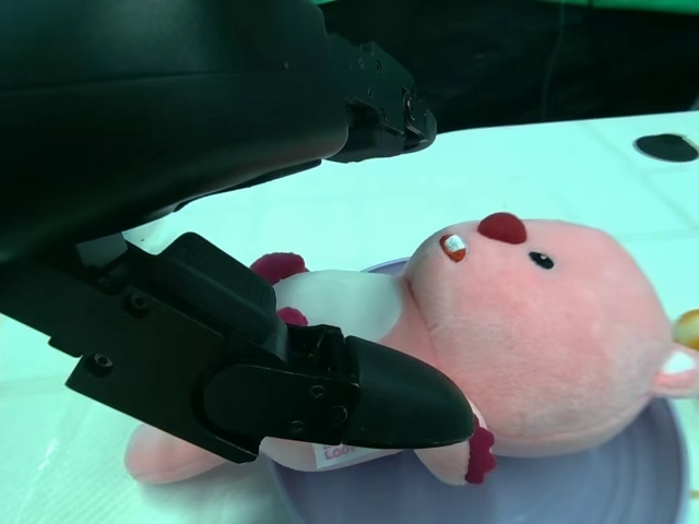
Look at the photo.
- Which has the lower depth value, pixel 394,250 or pixel 375,388?
- Pixel 375,388
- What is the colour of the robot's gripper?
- The gripper is black.
- What is the range offset of pixel 279,205 behind the plate near 644,480? A rough figure will do.
- 20 centimetres
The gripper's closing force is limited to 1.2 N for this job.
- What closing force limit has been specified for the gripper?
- The specified closing force limit is 1.2 N.
- I want to know how far pixel 658,211 is from the camera. A rough figure will do.
- 37 centimetres
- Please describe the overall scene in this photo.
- A plush animal toy lies on its back across a round plate on a pale tabletop. The dark fingers of a gripper extend in from the left, with one finger in front of the toy's body. The background behind the table is dark.
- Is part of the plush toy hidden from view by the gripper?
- Yes, it is.
- Which is farther out, pixel 625,484 or pixel 206,429?
- Pixel 625,484
